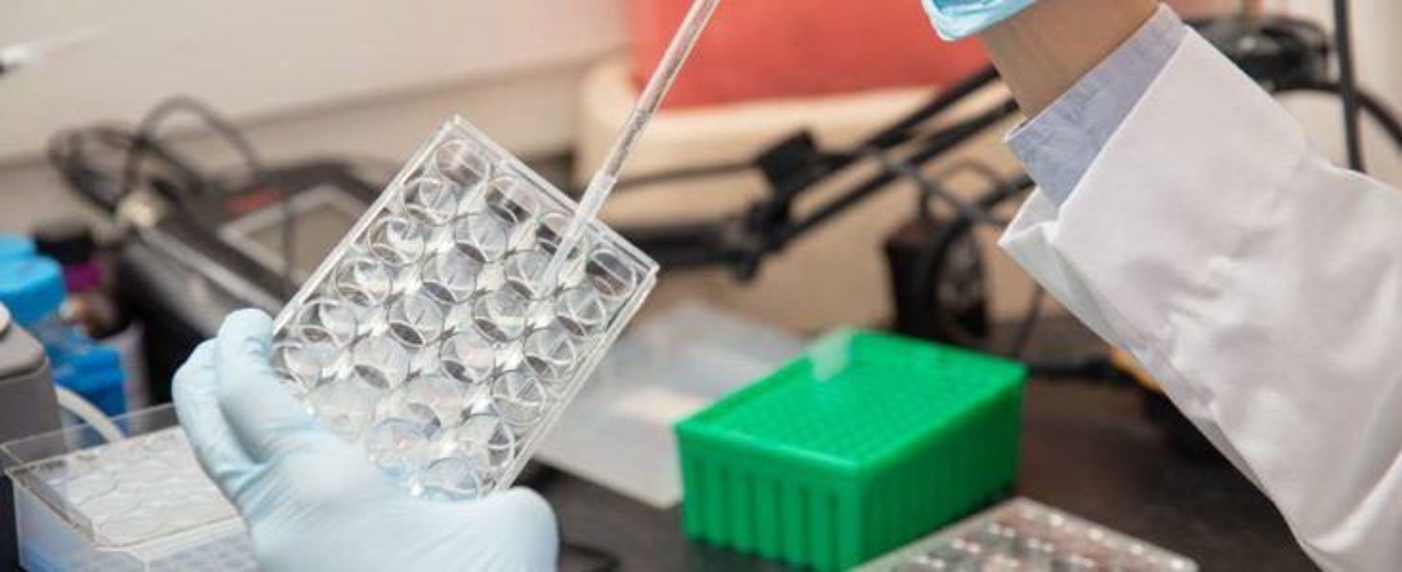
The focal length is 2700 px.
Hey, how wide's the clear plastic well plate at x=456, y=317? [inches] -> 3.5
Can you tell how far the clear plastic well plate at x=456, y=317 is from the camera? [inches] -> 34.7
